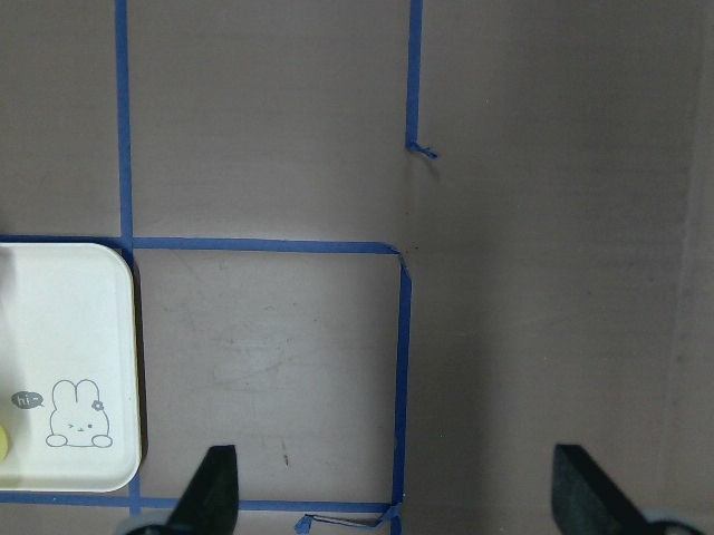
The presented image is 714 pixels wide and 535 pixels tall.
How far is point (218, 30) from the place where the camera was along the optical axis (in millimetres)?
421

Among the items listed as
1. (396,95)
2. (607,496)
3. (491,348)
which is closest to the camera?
(607,496)

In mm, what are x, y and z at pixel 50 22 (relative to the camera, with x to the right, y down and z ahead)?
(-252, -202, 420)

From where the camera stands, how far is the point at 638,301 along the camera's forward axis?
1.477ft

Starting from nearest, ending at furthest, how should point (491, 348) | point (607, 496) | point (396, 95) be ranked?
point (607, 496), point (396, 95), point (491, 348)

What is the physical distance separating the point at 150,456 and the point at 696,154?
545 millimetres

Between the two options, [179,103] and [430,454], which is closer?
[179,103]

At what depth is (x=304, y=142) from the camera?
0.433 m

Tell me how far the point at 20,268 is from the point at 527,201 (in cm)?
43.8

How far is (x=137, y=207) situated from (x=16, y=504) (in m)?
0.301

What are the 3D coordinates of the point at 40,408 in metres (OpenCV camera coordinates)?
(-0.286, 0.124, 0.462)

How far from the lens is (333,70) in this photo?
1.396 ft

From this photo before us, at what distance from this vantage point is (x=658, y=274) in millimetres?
447

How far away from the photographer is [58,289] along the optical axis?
44.7cm

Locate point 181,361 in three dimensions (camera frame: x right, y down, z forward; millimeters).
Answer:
(-158, 81, 457)

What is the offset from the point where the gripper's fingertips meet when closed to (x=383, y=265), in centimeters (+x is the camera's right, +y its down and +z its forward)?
(0.8, -6.1, 28.6)

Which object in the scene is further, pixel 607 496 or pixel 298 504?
pixel 298 504

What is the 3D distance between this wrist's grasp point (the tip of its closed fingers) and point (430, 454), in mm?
331

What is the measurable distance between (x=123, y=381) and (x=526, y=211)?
381mm

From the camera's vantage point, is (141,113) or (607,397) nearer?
(141,113)

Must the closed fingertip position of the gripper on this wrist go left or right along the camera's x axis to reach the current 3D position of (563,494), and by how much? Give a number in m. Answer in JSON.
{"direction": "right", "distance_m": 0.042}

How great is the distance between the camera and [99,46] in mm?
423

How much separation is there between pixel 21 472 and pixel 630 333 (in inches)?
22.11

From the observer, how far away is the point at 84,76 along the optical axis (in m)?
0.426

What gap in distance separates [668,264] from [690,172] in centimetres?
8.0

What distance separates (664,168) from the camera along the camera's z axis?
43.6cm

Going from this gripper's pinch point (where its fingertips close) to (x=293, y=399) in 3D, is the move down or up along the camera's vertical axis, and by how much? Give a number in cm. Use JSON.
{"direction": "down", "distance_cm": 5.9}
